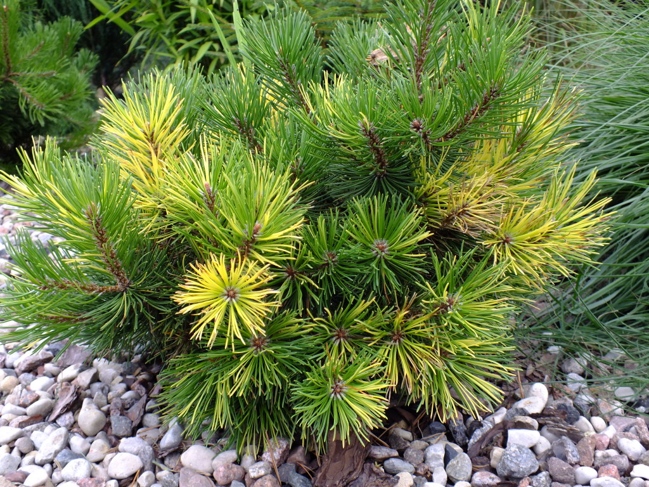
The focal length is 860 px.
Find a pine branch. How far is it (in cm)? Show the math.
Position in the image: (106, 248)
Edges: (88, 206), (125, 290)
Size in the image = √((125 − 88)² + (290 − 206)²) = 92 px
Real size ≈ 6.7 cm
Depth = focal length × real size / size in the image = 860 × 6.7 / 92 = 62.6 cm
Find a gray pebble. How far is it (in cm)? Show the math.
Position in the image: (516, 462)
Edges: (495, 467), (536, 459)
Size in the image = √((536 − 495)² + (467 − 459)²) = 42 px
Real size ≈ 3.6 cm
Depth = focal length × real size / size in the image = 860 × 3.6 / 42 = 73.7 cm
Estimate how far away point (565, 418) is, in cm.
83.2
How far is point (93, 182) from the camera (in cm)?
61.5
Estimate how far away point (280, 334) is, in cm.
65.2
